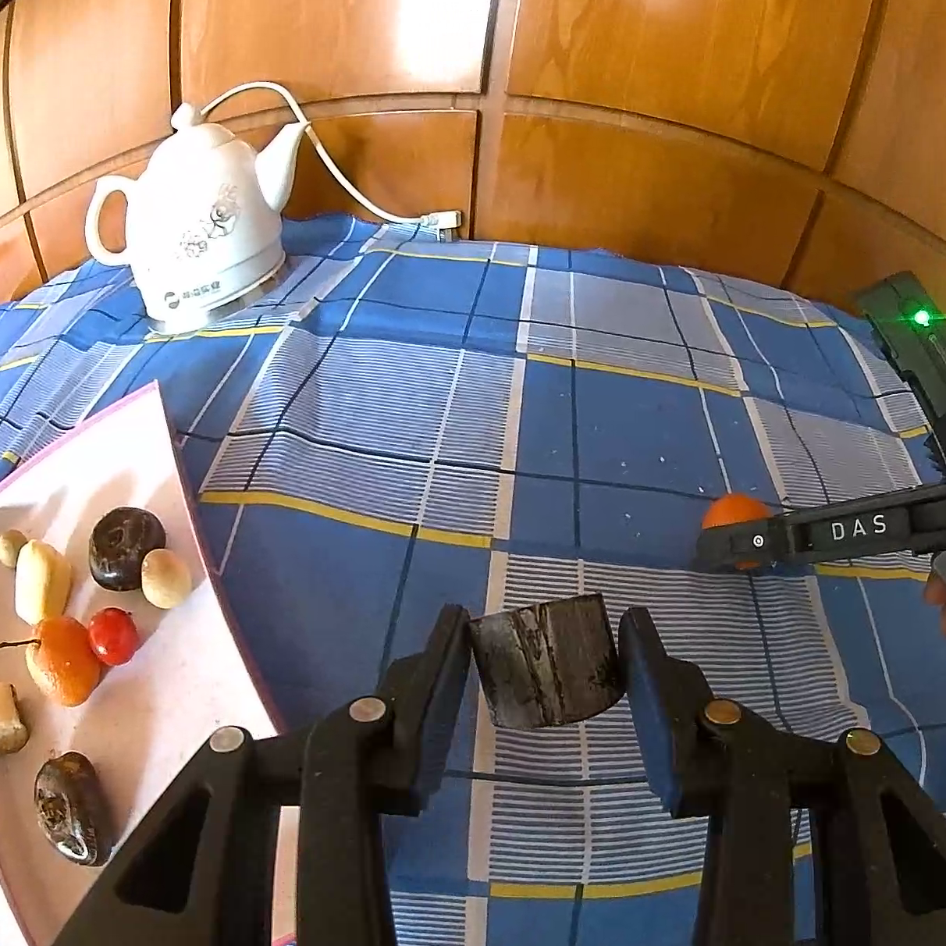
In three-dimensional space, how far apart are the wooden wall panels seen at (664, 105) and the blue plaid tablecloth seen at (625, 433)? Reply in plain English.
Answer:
Estimated: 37cm.
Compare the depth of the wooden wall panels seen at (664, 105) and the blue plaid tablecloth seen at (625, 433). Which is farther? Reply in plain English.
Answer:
I think the wooden wall panels.
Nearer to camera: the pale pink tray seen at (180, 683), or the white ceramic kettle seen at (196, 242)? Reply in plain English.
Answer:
The pale pink tray is closest.
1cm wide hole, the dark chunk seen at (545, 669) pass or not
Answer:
no
